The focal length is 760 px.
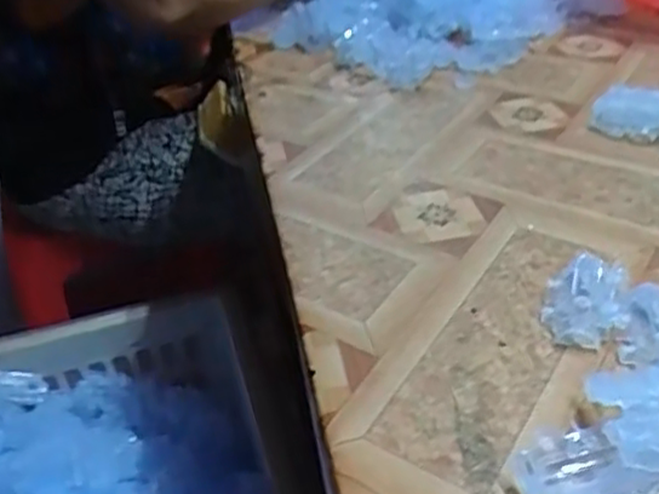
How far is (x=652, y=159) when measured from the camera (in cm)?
53.5

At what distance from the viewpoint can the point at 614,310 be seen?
0.396m

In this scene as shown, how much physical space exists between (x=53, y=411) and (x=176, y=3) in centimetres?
49.7

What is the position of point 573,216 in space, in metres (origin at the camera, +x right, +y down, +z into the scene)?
(0.159, -0.020, 0.486)

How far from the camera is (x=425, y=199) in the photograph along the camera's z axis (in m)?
0.513

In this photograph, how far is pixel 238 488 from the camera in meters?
0.708

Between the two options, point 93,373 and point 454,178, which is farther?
point 93,373

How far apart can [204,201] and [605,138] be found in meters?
0.427

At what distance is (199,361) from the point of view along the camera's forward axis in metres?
0.932

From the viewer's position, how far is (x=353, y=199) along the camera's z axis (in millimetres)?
517

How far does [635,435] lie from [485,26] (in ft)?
1.608

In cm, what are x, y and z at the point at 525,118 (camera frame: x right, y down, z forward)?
(15.8, -10.4, 60.5)

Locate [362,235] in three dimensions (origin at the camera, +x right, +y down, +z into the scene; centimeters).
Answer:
(2.1, -0.7, 48.5)

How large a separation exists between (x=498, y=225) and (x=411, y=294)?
86mm

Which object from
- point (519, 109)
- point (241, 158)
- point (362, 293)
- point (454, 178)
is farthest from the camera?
point (241, 158)

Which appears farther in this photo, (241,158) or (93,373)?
(93,373)

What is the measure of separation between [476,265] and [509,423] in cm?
12.0

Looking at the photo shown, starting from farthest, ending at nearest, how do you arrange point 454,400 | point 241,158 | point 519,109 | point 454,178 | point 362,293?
point 241,158 → point 519,109 → point 454,178 → point 362,293 → point 454,400

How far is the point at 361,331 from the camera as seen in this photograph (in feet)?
1.365

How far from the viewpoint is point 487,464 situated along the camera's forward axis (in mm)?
337

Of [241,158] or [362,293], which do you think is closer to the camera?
[362,293]

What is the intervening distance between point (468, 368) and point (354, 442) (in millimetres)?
74

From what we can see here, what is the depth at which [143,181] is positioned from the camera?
0.827 metres
